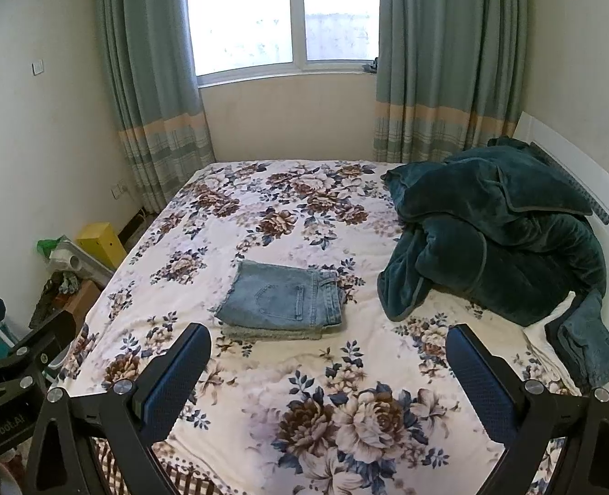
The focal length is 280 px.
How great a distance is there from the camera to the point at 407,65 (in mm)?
1289

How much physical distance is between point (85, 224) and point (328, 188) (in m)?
1.866

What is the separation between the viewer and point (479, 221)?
763 millimetres

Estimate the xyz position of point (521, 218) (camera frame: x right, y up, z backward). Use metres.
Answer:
(0.710, 0.095, -0.727)

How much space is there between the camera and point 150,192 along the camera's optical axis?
2227mm

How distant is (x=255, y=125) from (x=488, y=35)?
64.78 inches

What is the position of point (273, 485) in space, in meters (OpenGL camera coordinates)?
(-0.087, -0.570, -0.496)

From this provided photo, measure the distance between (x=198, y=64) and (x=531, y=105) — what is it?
90.72 inches

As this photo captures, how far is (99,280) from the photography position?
1566 millimetres

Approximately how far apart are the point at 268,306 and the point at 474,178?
2.490 ft

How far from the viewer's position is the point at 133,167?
2.080 m

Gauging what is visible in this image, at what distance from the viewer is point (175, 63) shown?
1.543 metres

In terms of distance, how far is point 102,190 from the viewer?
185.9 centimetres

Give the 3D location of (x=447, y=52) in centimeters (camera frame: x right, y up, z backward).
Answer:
(81.2, 114.6, -120.3)

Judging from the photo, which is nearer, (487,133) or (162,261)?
(162,261)

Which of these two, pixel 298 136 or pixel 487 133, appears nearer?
pixel 487 133

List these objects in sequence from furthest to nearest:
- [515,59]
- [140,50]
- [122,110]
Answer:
[122,110] > [140,50] > [515,59]

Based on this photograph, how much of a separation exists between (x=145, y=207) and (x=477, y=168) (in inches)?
103.27

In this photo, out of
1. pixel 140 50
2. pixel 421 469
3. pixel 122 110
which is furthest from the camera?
pixel 122 110

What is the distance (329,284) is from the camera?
856 millimetres

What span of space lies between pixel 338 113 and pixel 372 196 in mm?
699

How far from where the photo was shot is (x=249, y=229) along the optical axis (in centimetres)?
123.0

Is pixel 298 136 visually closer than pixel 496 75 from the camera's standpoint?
No
